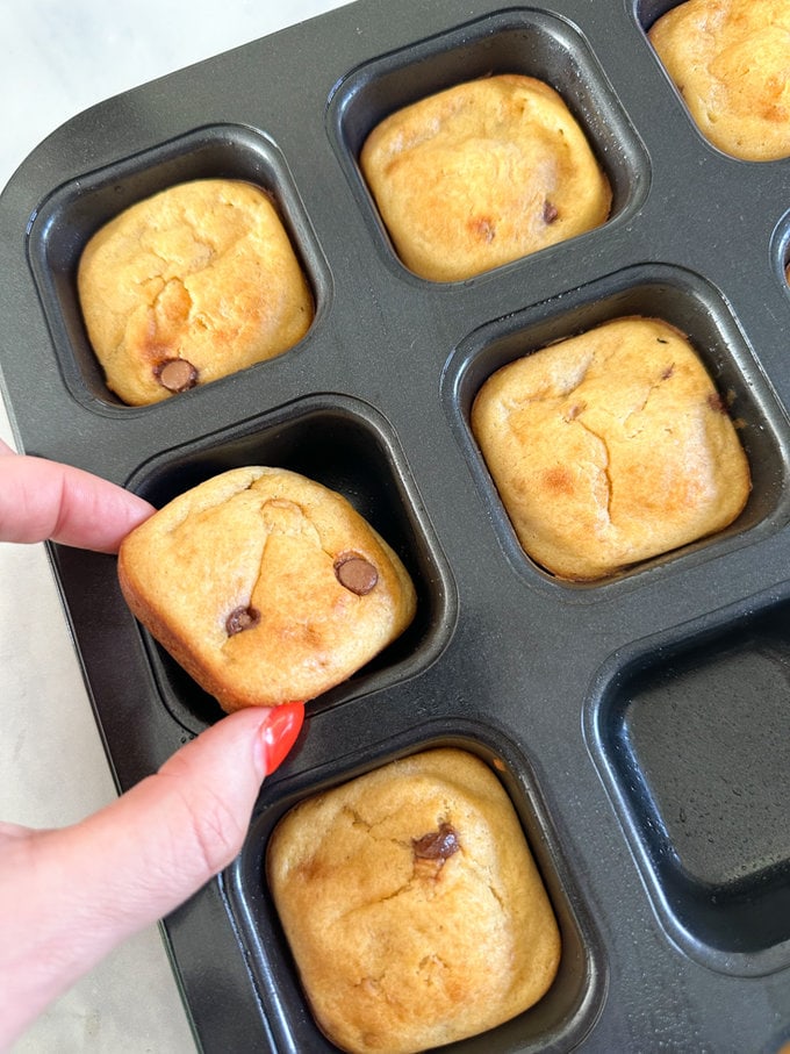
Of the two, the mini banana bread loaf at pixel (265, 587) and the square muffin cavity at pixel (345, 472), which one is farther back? the square muffin cavity
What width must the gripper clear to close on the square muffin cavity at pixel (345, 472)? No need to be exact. approximately 6 centimeters
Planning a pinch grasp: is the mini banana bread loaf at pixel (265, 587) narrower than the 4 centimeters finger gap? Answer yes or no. no
